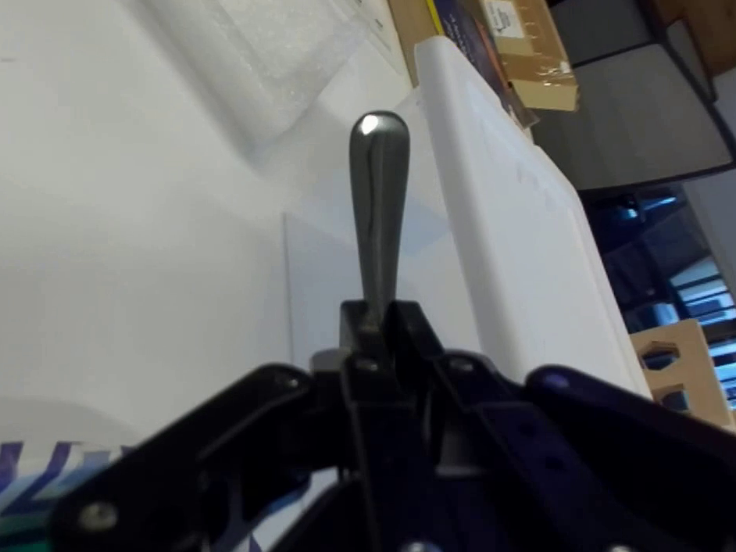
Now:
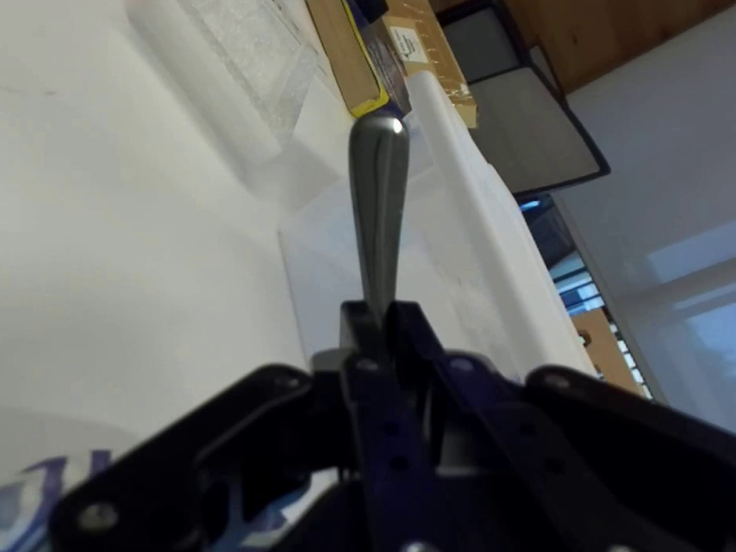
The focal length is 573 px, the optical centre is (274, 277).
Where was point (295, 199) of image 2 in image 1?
[316, 180]
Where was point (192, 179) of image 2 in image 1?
[177, 154]
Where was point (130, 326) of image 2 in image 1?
[58, 302]
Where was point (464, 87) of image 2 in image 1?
[565, 66]
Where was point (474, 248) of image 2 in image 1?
[456, 241]
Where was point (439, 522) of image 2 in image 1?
on the gripper
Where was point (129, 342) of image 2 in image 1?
[52, 317]
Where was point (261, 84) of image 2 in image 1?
[286, 57]
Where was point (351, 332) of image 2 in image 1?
on the gripper
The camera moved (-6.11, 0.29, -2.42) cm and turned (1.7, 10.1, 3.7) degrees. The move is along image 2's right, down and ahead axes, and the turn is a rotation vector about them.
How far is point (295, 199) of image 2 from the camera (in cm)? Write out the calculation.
Match in image 1: (316, 180)
Lens distortion: small
Corrected for the turn = (316, 180) rotated by (-1.7, -10.1, -3.7) degrees = (209, 198)
Parallax in x = 209 - 295 = -86 px
Pixels from centre = 209 - 274 = -65 px
Depth = (focal length · move right - pixels from centre · move ahead) / parallax = (573 · (-6.11) - (-65) · (-2.42)) / (-86) = (-3501.03 - 157.3) / (-86) = -3658.33 / (-86) = 42.5 cm
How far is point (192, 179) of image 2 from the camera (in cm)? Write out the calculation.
Match in image 1: (177, 154)
Lens distortion: small
Corrected for the turn = (177, 154) rotated by (-1.7, -10.1, -3.7) degrees = (62, 176)
Parallax in x = 62 - 192 = -130 px
Pixels from centre = 62 - 274 = -212 px
Depth = (focal length · move right - pixels from centre · move ahead) / parallax = (573 · (-6.11) - (-212) · (-2.42)) / (-130) = (-3501.03 - 513.04) / (-130) = -4014.07 / (-130) = 30.9 cm
